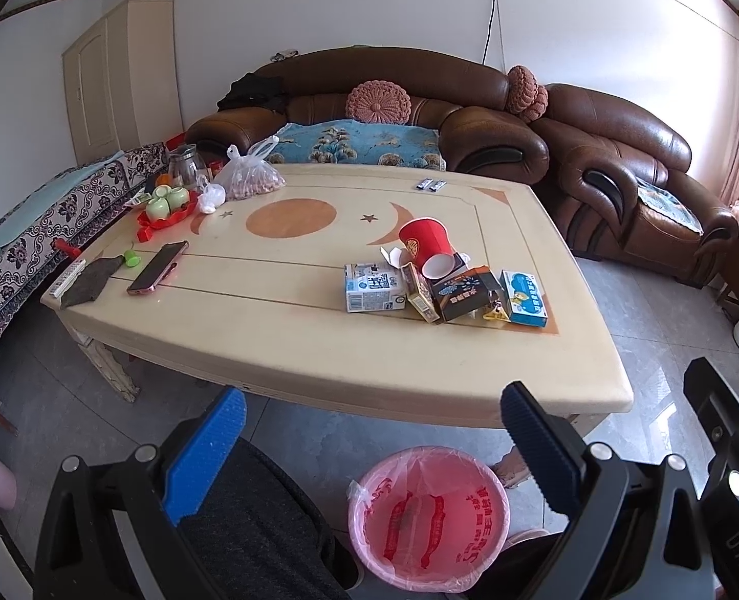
Input: Which of the beige table at (282,339) and the pink bin at (428,518) is at the front, depth-wise?
Output: The beige table
Input: between the black box at (464,293) and the phone at (157,267) which is further from camera
Output: The phone
Input: Between the tipped red paper cup at (425,244) and pixel (620,409), what's the distance?
Output: 38.8 cm
Input: Between pixel (435,55) and the tipped red paper cup at (425,244), which is nearer the lens?
Output: The tipped red paper cup at (425,244)
Input: camera distance: the white milk carton at (374,288) less than pixel (154,438)?
Output: Yes
Input: Where along the depth axis is the blue box at (524,291), counting from the camera?
Output: 45.8 cm
Input: Let me know the depth of pixel (620,409).
Output: 32.7 cm
